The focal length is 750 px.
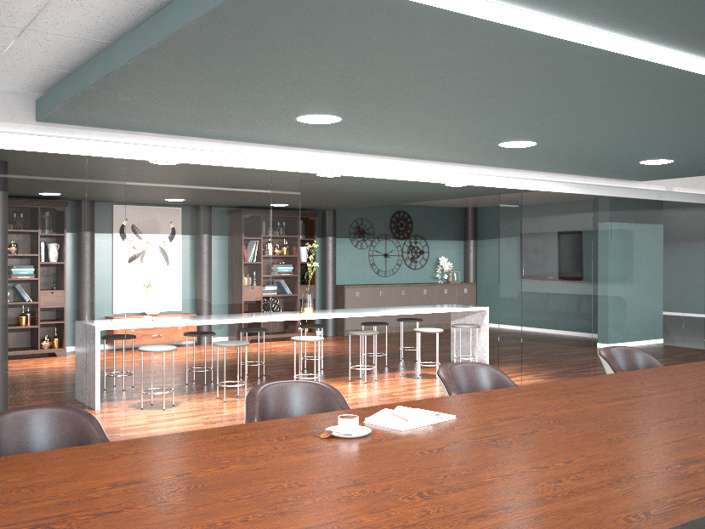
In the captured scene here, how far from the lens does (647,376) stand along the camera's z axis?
11.8 ft

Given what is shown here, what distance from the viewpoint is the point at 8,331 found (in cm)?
426

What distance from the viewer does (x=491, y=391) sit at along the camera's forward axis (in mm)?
3174

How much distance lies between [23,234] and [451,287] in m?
10.0

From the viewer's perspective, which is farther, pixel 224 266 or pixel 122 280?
pixel 224 266

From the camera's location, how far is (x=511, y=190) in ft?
21.8

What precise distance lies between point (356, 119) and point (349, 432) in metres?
2.25

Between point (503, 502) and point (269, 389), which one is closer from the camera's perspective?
point (503, 502)

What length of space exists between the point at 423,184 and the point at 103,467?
6.13 metres

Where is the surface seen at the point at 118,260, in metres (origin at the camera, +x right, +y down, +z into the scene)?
(-1.44, -0.02, 4.62)

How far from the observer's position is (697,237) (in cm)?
835

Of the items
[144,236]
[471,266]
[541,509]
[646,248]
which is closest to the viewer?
[541,509]

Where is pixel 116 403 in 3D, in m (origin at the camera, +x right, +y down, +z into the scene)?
(-1.45, 0.86, 4.63)

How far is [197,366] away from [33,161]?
5.34 feet

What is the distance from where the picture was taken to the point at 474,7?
2.26 m

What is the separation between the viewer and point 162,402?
479 centimetres

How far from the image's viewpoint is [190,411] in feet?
16.1

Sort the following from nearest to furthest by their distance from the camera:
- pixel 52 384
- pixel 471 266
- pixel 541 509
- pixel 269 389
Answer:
pixel 541 509
pixel 269 389
pixel 52 384
pixel 471 266

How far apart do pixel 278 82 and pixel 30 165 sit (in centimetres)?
187

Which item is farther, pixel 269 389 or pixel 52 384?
pixel 52 384

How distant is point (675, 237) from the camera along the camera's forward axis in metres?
8.10

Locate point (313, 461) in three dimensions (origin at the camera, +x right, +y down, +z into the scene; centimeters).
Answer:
(-11, 54, 207)

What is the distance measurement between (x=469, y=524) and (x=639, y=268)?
6.73 m
